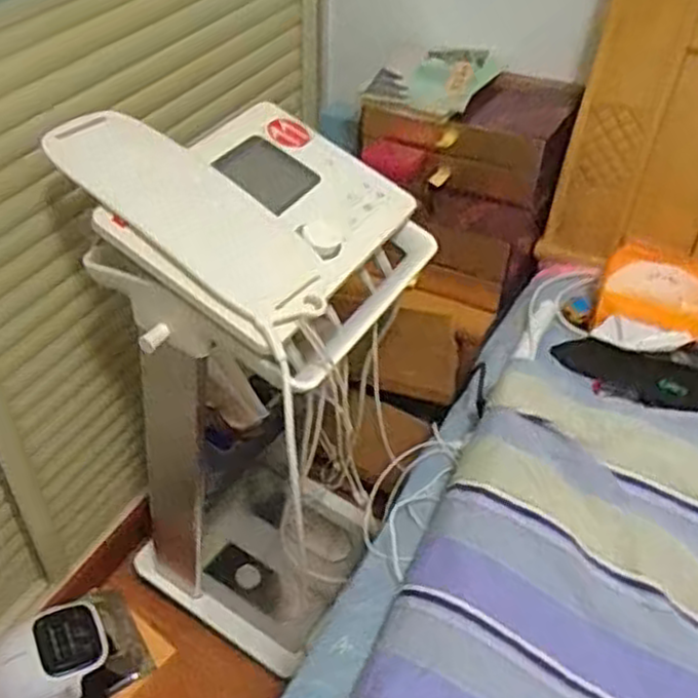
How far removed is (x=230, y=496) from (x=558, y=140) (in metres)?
0.915

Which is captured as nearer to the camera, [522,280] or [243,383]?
[243,383]

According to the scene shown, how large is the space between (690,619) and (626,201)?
2.300ft

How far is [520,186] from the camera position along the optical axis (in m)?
1.299

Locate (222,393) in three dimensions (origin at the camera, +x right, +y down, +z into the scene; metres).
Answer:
(-0.187, 0.065, 1.069)

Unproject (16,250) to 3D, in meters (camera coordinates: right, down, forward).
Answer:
(-0.461, -0.135, 0.995)

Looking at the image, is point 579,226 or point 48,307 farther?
point 579,226

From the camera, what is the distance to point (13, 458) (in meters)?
1.128

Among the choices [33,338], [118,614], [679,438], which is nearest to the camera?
[679,438]

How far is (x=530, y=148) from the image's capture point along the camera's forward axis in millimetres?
1290

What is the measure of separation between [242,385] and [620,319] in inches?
21.94

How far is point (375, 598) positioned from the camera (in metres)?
0.889

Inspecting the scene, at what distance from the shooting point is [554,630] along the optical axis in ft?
2.617

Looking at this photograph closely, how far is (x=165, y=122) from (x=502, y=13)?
792mm

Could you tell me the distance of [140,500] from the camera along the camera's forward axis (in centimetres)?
146.5

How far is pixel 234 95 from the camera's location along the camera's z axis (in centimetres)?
134.4

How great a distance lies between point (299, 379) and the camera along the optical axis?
85.4cm

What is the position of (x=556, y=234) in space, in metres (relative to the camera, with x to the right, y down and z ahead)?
(0.339, -0.192, 1.347)

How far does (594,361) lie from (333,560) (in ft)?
2.037

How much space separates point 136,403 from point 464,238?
67.3cm

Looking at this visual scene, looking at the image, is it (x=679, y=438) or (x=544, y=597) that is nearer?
(x=544, y=597)

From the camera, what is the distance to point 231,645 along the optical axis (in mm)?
1321

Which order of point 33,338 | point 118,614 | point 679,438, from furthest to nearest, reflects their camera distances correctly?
point 118,614
point 33,338
point 679,438
